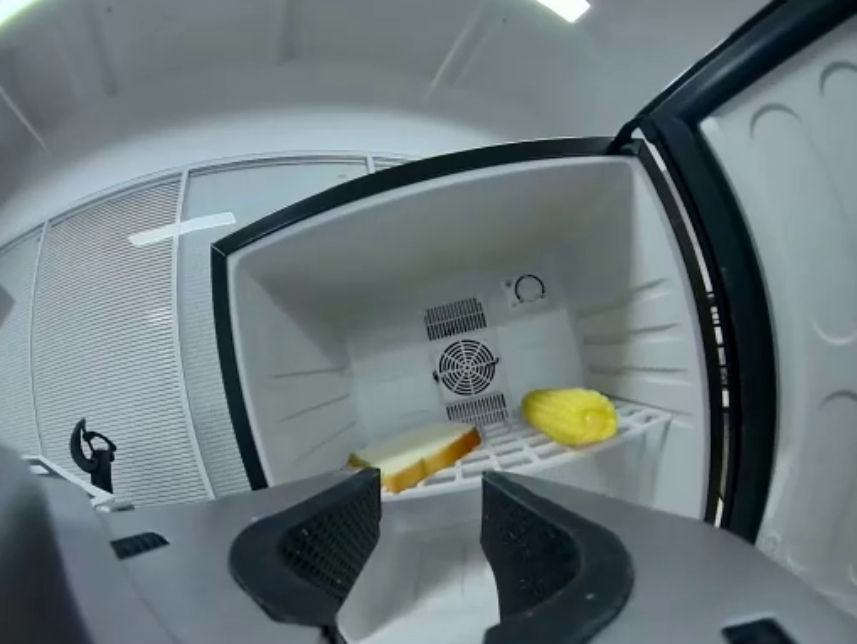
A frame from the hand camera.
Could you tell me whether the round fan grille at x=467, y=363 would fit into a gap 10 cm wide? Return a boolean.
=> true
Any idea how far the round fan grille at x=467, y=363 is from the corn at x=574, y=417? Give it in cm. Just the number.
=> 19.4
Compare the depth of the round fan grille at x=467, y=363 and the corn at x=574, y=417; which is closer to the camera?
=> corn
